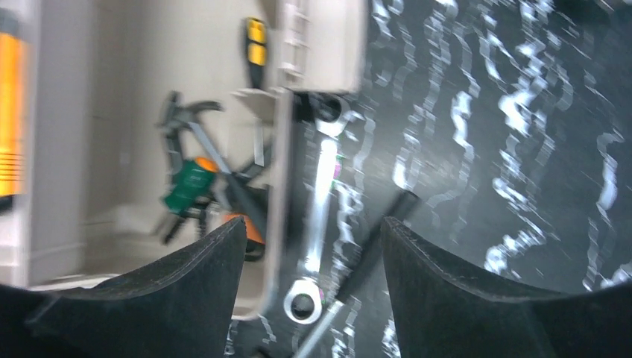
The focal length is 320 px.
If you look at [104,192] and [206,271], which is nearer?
[206,271]

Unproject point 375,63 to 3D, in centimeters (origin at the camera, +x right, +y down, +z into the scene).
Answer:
(6.1, -12.2, 33.3)

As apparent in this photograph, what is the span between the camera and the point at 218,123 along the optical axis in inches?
13.50

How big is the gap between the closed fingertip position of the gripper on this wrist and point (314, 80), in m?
0.132

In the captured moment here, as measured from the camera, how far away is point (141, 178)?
349mm

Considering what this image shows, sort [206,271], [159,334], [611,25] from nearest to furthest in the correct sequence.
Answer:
[159,334] < [206,271] < [611,25]

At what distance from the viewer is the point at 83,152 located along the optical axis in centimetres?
22.5

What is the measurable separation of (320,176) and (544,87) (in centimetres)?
24.0

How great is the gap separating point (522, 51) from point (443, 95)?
0.288ft

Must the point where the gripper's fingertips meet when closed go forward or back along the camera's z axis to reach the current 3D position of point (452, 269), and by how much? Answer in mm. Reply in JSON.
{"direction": "back", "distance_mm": 64}

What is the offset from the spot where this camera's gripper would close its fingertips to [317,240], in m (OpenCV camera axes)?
(0.003, 0.041, 0.183)

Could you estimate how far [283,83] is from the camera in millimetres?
231

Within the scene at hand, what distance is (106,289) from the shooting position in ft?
0.225

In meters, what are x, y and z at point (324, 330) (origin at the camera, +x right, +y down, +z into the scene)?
(0.008, 0.152, 0.332)

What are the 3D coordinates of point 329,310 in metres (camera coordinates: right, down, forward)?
(0.014, 0.131, 0.329)

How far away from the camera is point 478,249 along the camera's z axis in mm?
320

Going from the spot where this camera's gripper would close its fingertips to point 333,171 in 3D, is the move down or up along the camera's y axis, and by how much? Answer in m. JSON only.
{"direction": "up", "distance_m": 0.030}

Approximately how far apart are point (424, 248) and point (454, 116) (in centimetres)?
26.1

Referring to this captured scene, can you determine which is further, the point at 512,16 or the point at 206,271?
the point at 512,16

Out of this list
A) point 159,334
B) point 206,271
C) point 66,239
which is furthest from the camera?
point 66,239

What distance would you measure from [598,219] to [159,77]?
0.471m

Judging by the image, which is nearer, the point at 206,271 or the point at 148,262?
the point at 206,271

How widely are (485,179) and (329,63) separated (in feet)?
0.648

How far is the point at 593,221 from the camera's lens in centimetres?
31.0

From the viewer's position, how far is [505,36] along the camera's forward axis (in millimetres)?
322

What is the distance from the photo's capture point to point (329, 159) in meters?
0.334

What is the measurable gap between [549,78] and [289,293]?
1.105 feet
